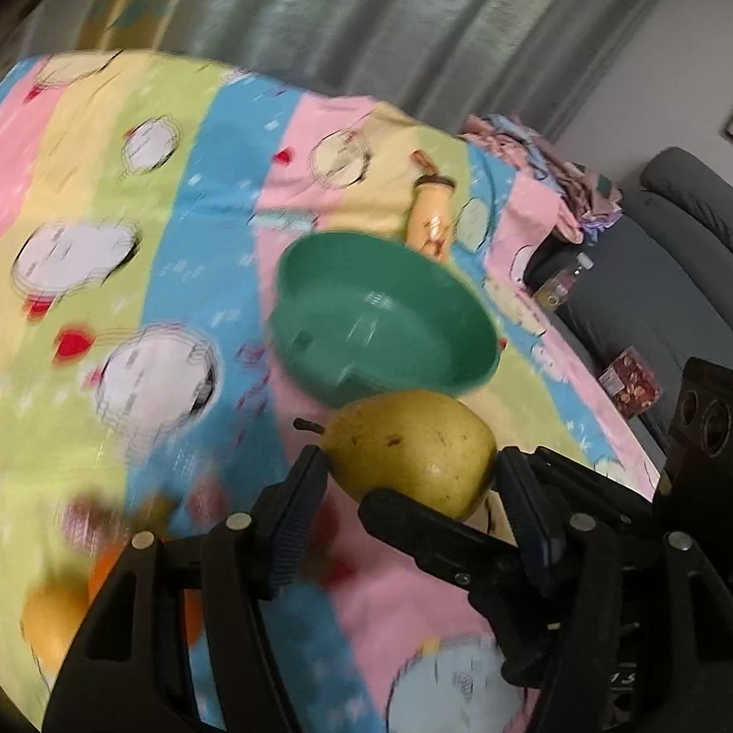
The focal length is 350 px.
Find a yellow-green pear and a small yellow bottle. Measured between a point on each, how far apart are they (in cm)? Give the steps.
Yellow-green pear: pixel (411, 454), depth ≈ 10.8 cm
Small yellow bottle: pixel (431, 220), depth ≈ 50.1 cm
Difference across the image ≈ 24.8 cm
Depth difference = 50.1 - 10.8 = 39.3 cm
Distance = √(difference across the image² + depth difference²) = √(24.8² + 39.3²) = 46.5 cm
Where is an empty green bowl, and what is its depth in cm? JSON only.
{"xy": [325, 380], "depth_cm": 20.8}
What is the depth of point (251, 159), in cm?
36.9
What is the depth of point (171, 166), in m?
0.316
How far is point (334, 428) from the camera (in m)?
0.124
